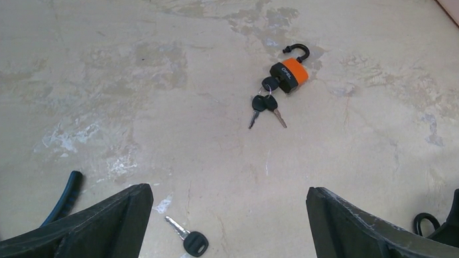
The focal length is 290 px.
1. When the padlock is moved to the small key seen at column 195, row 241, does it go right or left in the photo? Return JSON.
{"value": "left"}
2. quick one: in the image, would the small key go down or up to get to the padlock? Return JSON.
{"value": "up"}
